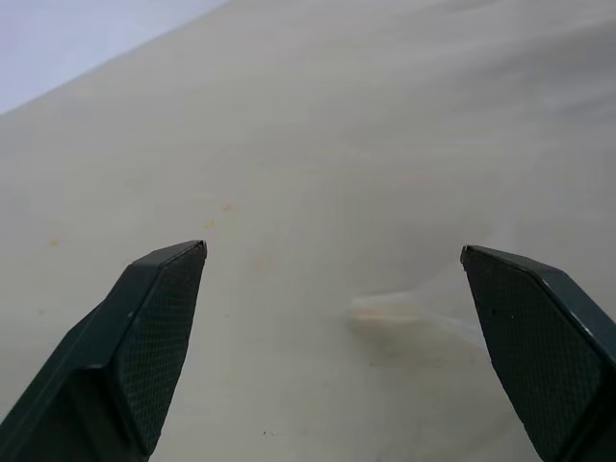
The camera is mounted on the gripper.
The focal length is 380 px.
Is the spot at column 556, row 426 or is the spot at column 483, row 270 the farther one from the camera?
the spot at column 483, row 270
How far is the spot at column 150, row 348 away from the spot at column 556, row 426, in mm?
72mm
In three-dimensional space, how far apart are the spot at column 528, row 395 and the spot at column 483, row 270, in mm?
30mm
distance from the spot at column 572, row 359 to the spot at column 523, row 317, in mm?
14mm
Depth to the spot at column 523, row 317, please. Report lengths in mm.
75mm
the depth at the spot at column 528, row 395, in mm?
72mm
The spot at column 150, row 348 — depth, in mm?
67mm
